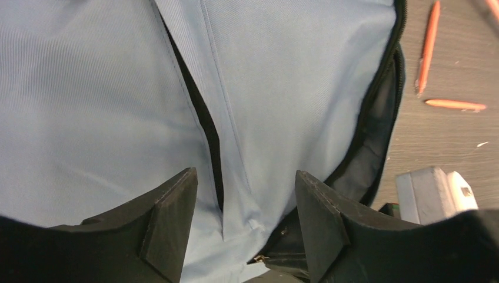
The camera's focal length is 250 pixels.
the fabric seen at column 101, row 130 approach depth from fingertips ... 4.1 cm
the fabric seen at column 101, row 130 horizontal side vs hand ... Left
